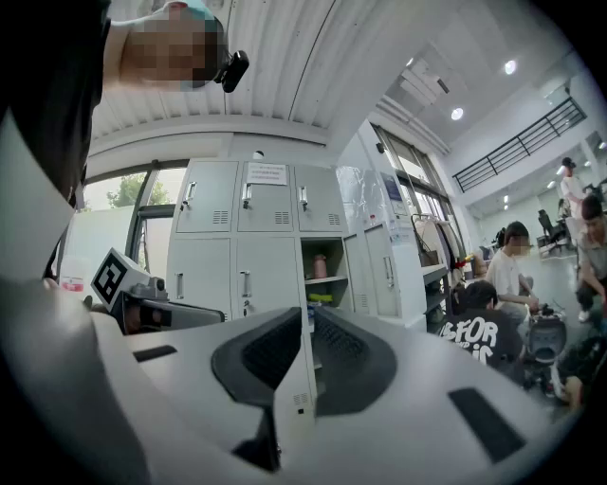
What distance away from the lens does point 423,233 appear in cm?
177.4

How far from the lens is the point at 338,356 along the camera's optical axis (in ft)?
0.25

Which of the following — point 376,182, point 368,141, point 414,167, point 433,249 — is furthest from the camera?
point 414,167

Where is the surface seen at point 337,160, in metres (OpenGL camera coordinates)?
(0.402, 1.009, -1.680)

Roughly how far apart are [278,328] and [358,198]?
1.02 metres

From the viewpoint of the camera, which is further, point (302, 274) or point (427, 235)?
point (427, 235)

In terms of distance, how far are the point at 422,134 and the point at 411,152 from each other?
84.2cm

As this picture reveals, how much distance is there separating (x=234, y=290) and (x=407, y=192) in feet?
11.91

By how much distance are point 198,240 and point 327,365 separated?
2.222 feet

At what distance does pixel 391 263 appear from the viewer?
54.2 cm

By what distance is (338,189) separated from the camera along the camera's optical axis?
87.3cm

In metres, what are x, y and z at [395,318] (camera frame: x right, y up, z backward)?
(0.374, -0.331, -0.491)

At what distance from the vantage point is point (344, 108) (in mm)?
1216

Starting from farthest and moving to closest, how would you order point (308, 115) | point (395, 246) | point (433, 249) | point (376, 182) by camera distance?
point (433, 249) > point (308, 115) > point (376, 182) > point (395, 246)

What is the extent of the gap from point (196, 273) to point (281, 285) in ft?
1.21

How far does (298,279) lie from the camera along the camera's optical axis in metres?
0.64

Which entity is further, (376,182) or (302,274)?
(376,182)

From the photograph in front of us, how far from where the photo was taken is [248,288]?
55.7 cm

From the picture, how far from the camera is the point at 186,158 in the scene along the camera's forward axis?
1.24m

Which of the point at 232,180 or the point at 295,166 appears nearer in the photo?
the point at 232,180

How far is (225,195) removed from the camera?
640 millimetres

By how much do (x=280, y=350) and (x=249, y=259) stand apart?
56.9 centimetres

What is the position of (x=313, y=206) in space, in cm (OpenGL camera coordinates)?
(4.2, 18.3, -77.7)
